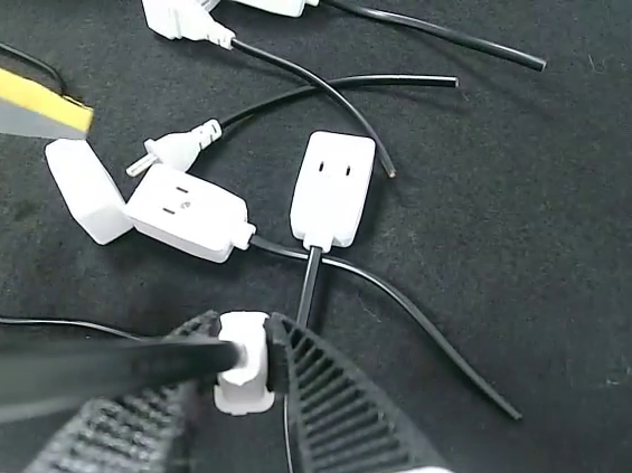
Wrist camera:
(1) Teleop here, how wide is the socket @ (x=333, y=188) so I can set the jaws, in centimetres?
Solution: ~3.1 centimeters
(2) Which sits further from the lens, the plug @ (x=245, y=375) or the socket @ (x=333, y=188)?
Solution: the socket
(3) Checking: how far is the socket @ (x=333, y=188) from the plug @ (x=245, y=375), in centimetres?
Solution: ~11.6 centimeters
